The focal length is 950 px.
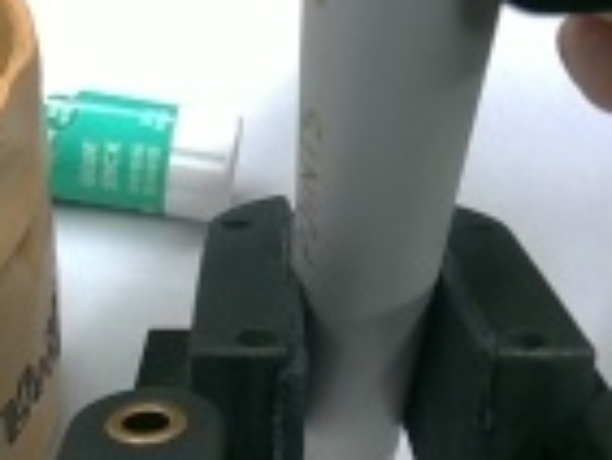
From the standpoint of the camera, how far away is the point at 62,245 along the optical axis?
21.1 centimetres

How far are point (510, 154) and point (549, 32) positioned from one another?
0.075m

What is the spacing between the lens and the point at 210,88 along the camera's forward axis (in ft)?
0.877

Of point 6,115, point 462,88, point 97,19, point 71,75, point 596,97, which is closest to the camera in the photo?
point 462,88

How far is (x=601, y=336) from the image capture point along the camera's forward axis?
0.214m

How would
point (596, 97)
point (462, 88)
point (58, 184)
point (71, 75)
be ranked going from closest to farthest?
point (462, 88), point (596, 97), point (58, 184), point (71, 75)

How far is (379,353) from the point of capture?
0.096 m

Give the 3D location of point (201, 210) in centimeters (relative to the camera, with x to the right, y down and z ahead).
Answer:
(-2.3, -0.4, 21.3)

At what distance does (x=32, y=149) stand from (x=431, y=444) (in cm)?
6.6

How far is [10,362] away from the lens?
0.412 feet

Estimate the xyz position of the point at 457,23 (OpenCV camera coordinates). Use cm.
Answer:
(1.1, -1.4, 6.9)

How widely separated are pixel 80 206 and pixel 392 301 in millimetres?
145

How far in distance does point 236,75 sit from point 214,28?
26 mm

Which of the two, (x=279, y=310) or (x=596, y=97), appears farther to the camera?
(x=596, y=97)

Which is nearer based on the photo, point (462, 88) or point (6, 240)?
point (462, 88)

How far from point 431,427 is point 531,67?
0.742ft

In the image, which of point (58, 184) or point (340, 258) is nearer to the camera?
point (340, 258)

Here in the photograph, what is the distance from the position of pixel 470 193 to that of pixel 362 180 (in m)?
0.173

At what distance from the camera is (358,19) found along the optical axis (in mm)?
69

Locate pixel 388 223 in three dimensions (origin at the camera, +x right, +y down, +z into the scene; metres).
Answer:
(0.007, 0.000, 0.083)

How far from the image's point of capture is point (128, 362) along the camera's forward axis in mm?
187

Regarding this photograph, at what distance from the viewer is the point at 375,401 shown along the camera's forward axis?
0.100m

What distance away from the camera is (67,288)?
201 millimetres
